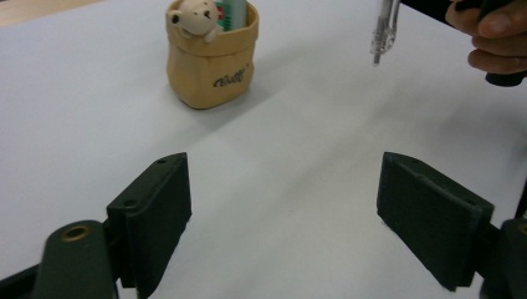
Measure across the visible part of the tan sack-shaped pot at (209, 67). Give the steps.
Real size ≈ 7.3 cm
Edges: (169, 56), (252, 56)
Size in the image = 252 - 169 = 83 px
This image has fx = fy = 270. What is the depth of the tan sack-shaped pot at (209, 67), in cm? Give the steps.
Distance = focal length × real size / size in the image = 270 × 7.3 / 83 = 23.7 cm
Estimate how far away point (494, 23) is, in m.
0.172
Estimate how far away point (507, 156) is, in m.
0.287
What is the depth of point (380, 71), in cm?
34.4
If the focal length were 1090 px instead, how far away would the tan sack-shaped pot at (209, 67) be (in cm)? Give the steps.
Distance = focal length × real size / size in the image = 1090 × 7.3 / 83 = 95.9 cm
